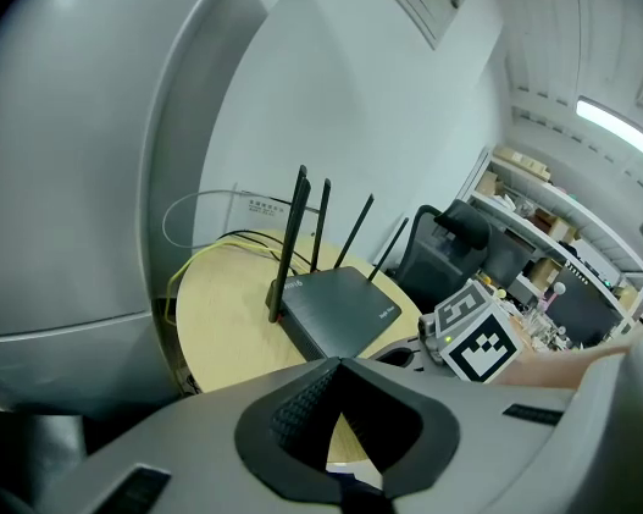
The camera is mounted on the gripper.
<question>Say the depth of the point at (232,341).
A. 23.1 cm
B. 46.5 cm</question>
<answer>A</answer>
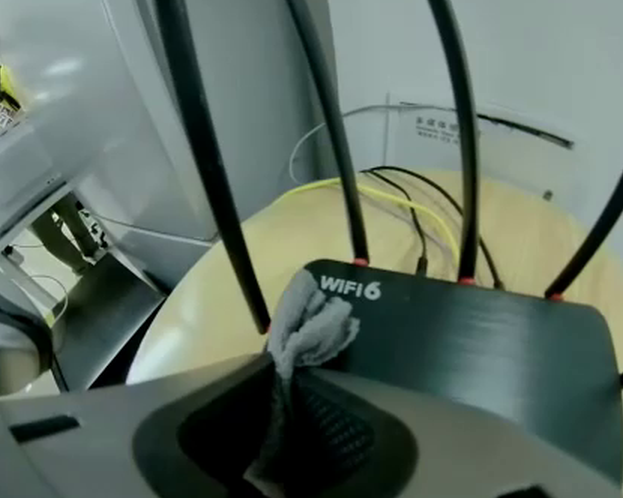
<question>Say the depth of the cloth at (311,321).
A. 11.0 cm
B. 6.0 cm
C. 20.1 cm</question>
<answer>A</answer>
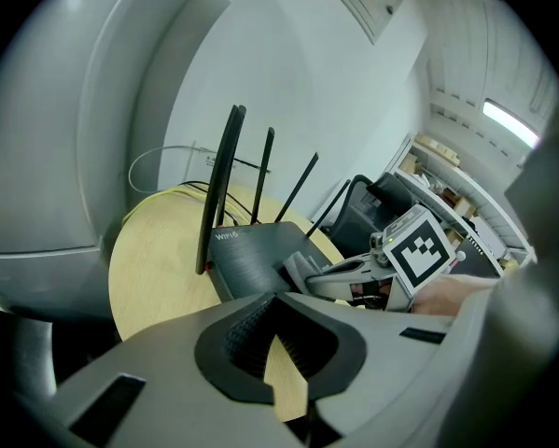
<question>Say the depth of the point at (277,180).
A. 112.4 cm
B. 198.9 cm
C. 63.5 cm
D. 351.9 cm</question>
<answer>C</answer>
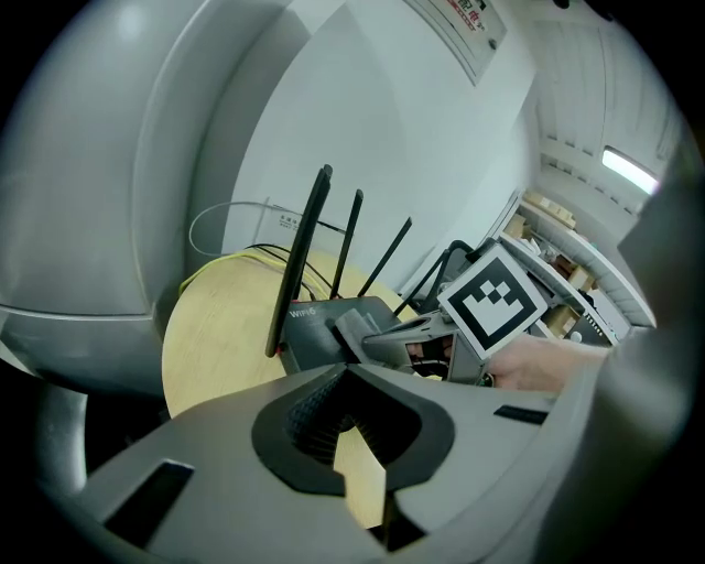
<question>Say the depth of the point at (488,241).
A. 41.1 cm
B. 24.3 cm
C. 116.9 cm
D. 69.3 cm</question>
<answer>D</answer>
